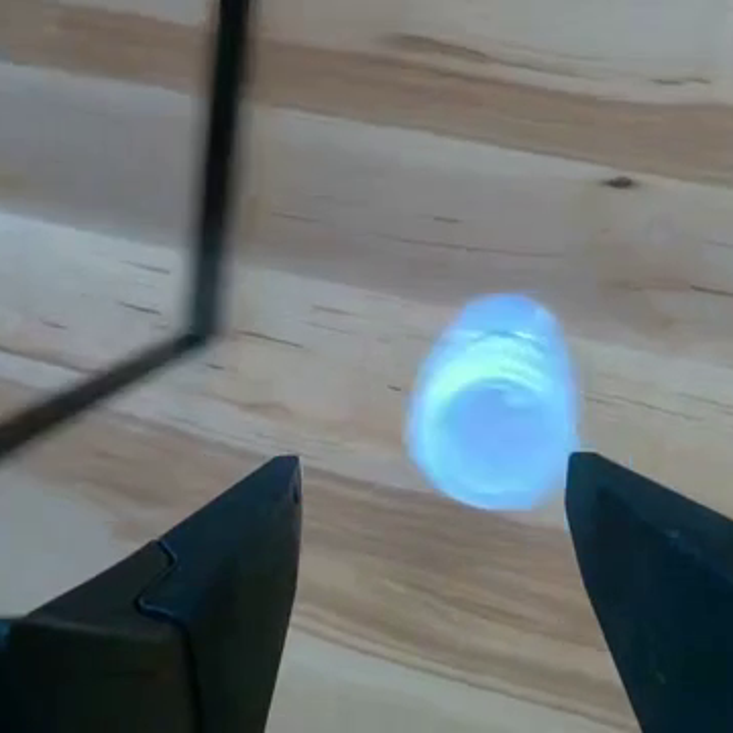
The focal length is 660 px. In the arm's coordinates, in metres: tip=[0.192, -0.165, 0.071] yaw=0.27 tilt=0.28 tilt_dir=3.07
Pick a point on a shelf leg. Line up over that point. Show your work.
Shelf leg: pixel (212, 174)
Spot straight below the gripper: (464, 438)
Error right in the picture ≈ -0.082 m
Error up in the picture ≈ 0.051 m
Picture right, in the arm's axes = (cos(yaw), sin(yaw)) = (cos(0.27), sin(0.27)) = (0.964, 0.267)
Picture up, in the arm's axes = (-sin(yaw), cos(yaw)) = (-0.267, 0.964)
Move = error right * picture right + error up * picture up = -0.082 * (0.964, 0.267) + 0.051 * (-0.267, 0.964) = (-0.093, 0.027) m
Goal = tip + move = (0.192, -0.165) + (-0.093, 0.027) = (0.099, -0.138) m
Length of the move = sqrt((-0.093)^2 + 0.027^2) = 0.097 m
Lined up already (within 0.02 m)? 0.097 >= 0.02, so no
